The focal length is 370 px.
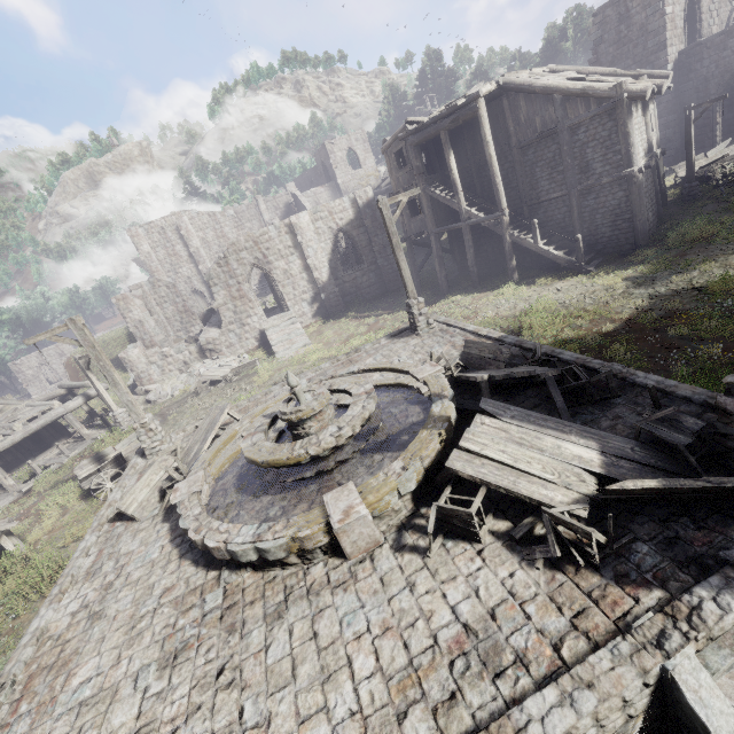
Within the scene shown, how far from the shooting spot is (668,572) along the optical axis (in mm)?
3912

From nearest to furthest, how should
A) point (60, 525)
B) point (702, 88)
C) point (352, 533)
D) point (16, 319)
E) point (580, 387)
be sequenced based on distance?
point (352, 533) → point (580, 387) → point (60, 525) → point (702, 88) → point (16, 319)

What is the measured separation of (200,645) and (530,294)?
17.8 m

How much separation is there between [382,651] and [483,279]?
22.2m

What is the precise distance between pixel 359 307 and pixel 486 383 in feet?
69.7

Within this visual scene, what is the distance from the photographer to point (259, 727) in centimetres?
396

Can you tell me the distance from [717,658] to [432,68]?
82236 millimetres

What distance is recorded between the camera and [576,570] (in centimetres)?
426

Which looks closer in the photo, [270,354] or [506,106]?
[506,106]

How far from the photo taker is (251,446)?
7578 mm

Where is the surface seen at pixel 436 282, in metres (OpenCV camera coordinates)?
(4.94, -6.00, 26.11)

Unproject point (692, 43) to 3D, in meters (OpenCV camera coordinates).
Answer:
(21.64, -21.56, 24.42)

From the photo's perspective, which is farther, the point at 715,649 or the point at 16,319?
the point at 16,319

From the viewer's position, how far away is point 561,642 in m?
3.69

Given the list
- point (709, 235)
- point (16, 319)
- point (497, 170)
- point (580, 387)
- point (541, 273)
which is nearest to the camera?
point (580, 387)

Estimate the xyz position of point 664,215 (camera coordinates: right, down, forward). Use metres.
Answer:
(15.36, -7.84, 18.94)

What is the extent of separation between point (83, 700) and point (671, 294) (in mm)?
17874

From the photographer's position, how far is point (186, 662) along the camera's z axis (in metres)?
4.95

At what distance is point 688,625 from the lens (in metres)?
3.38

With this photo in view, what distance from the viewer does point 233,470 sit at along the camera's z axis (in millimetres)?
8156

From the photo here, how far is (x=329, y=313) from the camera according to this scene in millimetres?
27891

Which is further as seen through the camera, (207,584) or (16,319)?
(16,319)

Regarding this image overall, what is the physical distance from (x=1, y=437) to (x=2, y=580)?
10402mm
